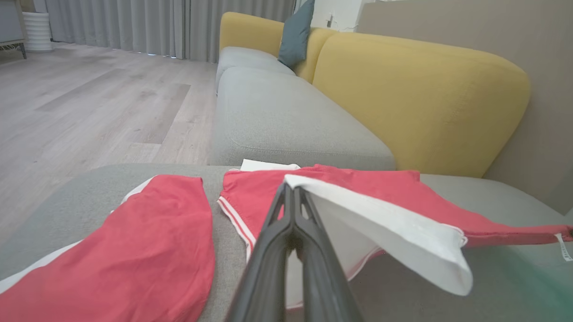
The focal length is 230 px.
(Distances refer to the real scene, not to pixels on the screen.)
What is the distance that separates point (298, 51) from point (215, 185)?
163.7 cm

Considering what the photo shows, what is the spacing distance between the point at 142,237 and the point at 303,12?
6.391 feet

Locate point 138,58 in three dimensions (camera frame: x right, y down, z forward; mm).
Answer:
(-1751, -1210, 2763)

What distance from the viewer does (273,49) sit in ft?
8.573

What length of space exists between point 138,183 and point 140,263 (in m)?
0.205

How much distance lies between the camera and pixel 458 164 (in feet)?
2.321

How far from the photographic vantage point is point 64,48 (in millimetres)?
2610

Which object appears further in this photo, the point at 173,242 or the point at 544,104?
the point at 544,104

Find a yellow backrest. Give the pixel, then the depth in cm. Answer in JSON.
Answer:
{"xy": [414, 93], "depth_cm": 75.0}

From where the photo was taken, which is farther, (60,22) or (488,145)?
(60,22)

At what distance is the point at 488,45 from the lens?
2.661ft

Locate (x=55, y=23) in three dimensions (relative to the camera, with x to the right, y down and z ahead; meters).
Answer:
(-2.845, -1.703, 2.779)

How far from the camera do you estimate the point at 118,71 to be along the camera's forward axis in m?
2.151

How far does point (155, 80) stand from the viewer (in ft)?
6.905

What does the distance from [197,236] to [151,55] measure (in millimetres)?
3682

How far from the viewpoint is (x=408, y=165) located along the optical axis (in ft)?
2.466

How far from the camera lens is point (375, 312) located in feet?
0.740

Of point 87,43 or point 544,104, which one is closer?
point 544,104

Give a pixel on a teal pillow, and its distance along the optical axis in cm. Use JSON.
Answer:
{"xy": [296, 31], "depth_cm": 177.2}
